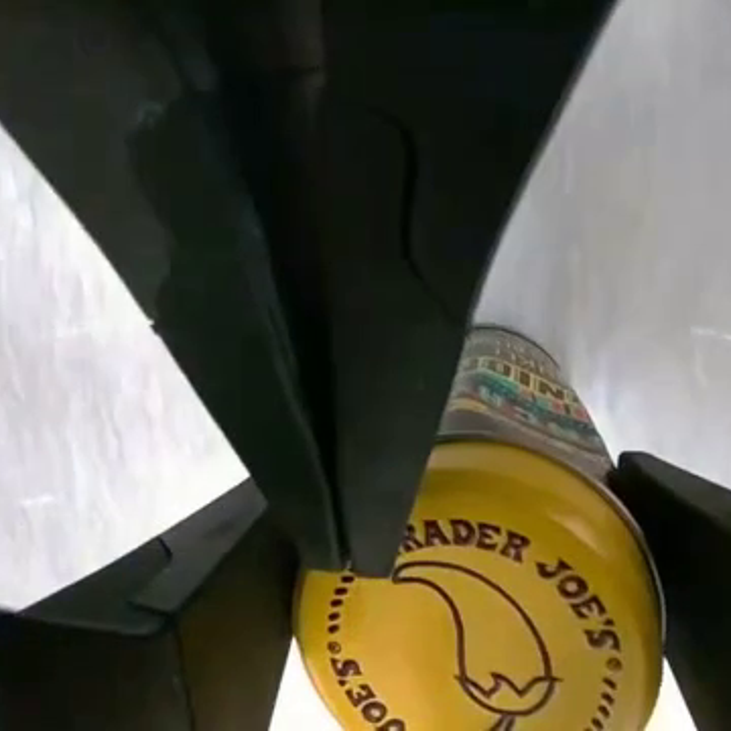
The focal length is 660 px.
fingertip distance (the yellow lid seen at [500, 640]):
30 mm
